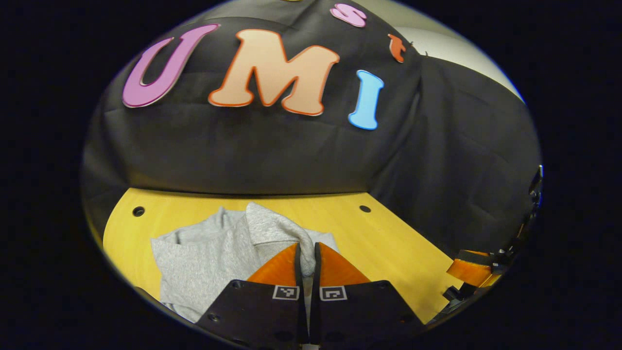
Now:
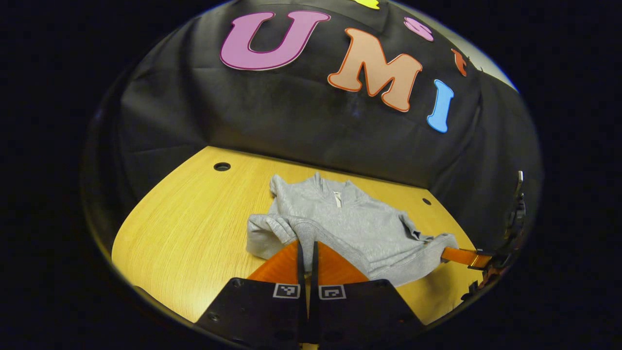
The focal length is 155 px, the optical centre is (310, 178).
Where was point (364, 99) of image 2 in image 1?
[261, 111]
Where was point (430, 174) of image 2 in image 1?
[366, 176]
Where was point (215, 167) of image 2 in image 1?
[134, 212]
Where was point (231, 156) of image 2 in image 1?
[146, 198]
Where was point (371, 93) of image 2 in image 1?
[267, 102]
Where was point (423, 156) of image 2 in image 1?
[351, 161]
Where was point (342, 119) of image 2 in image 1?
[236, 141]
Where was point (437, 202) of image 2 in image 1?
[380, 205]
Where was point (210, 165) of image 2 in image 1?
[130, 210]
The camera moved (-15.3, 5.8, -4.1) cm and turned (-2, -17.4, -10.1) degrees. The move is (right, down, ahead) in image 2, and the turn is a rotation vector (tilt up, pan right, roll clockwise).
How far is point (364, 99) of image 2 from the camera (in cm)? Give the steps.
Match in image 1: (261, 111)
Lens distortion: too large to triangulate
Depth ≈ 40.4 cm
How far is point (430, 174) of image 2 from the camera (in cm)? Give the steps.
Match in image 1: (366, 176)
Lens distortion: too large to triangulate
Depth ≈ 60.0 cm
